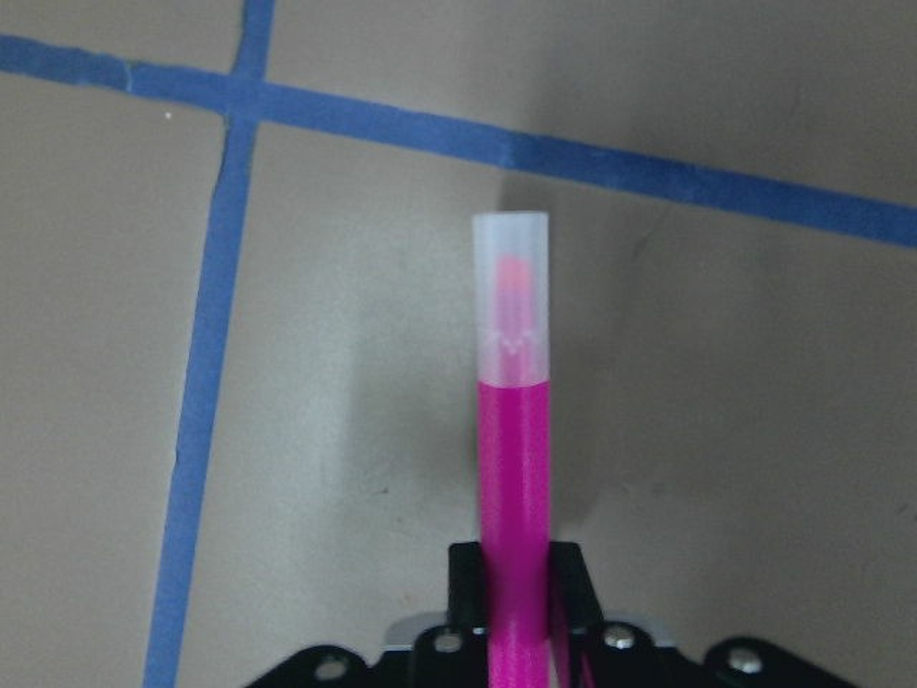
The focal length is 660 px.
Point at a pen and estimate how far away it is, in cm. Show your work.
Position in the image: (510, 240)
Endpoints: (479, 451), (550, 449)
Span in the image = sqrt((550 - 479)^2 + (451 - 449)^2) = 71 px
True span ≈ 1.6 cm
Distance = focal length * true span / span in the image = 660 * 1.6 / 71 = 14.9 cm
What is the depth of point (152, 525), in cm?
19.5
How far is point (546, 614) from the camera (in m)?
0.12
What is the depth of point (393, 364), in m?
0.18
